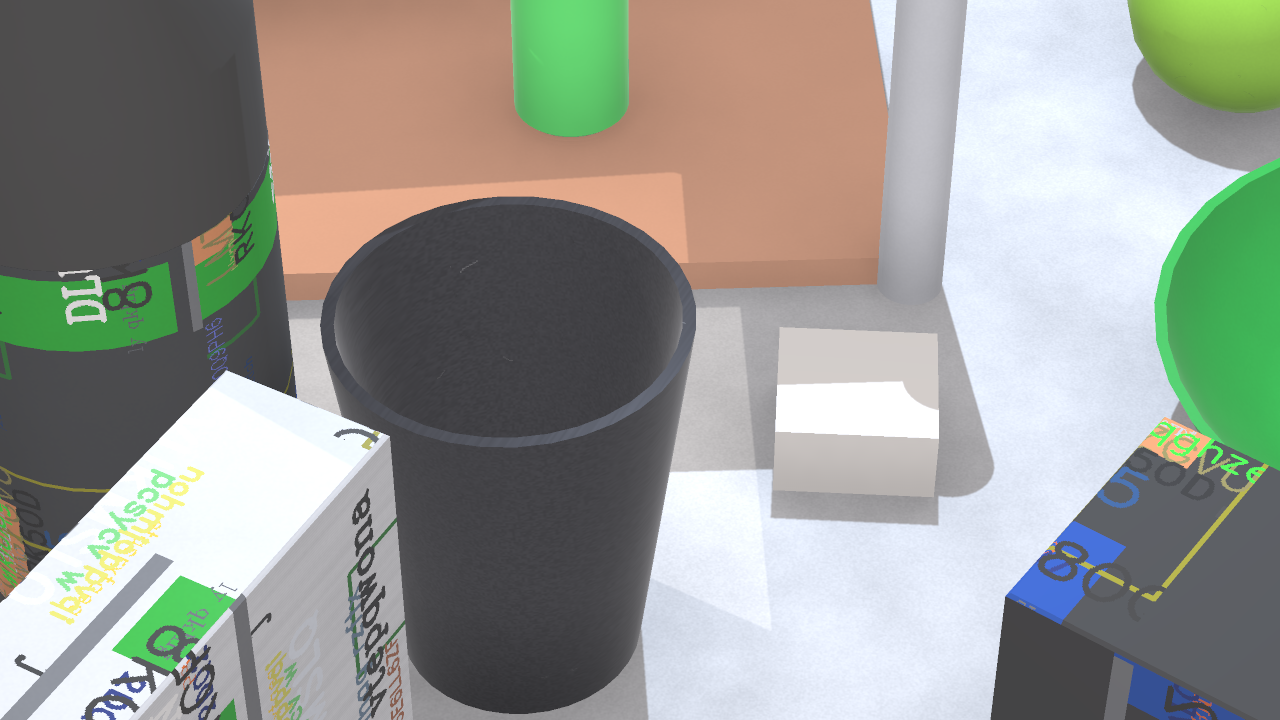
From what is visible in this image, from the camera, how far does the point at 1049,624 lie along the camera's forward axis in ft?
2.049

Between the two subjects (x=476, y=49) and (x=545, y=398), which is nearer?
(x=545, y=398)

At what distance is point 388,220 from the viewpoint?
82.2 centimetres

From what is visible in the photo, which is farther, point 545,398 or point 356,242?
point 356,242

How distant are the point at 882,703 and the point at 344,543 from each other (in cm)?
20.9

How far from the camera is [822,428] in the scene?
29.32 inches

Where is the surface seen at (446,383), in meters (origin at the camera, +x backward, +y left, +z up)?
(-0.708, 0.046, -0.006)

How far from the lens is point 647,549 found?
2.247 ft

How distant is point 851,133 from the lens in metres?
0.850

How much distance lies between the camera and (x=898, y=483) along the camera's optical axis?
0.753 m

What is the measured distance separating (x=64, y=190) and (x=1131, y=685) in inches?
9.47

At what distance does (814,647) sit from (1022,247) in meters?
0.162

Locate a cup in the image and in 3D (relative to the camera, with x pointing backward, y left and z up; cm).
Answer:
(518,360), at (-71.0, 2.9, 0.0)

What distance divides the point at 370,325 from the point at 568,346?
52 millimetres

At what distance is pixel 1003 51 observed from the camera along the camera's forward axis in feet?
2.934

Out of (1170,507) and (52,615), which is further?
(1170,507)

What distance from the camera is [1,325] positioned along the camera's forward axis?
60.6 centimetres

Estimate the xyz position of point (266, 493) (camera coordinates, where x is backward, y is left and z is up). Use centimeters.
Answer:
(-52.6, 6.6, -2.4)
